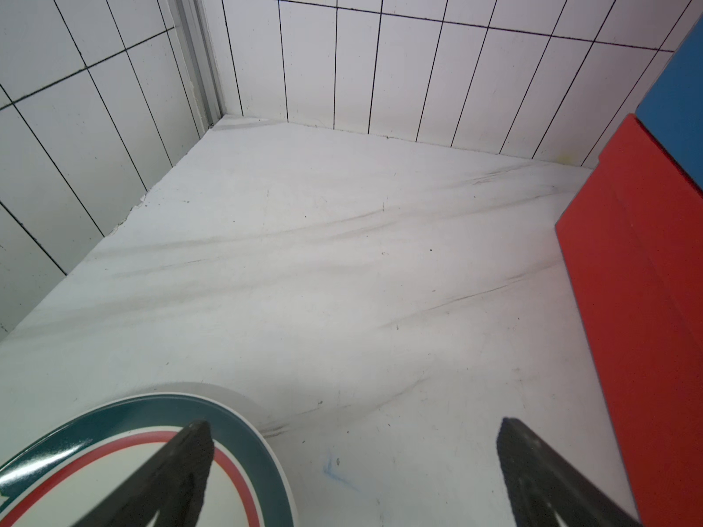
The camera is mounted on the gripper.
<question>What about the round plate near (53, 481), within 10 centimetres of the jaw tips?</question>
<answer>No</answer>
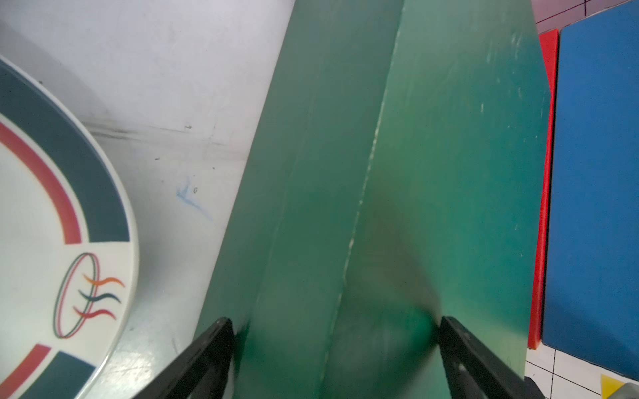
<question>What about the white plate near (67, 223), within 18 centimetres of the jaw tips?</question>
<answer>Yes</answer>
